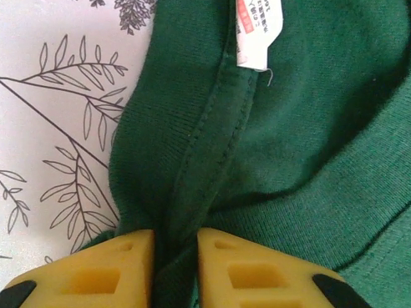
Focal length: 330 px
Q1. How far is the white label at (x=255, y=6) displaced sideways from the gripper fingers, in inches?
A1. 0.8 to the right

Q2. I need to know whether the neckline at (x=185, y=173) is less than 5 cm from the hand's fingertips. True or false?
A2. true

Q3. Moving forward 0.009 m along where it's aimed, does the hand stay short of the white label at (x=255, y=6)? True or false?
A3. true

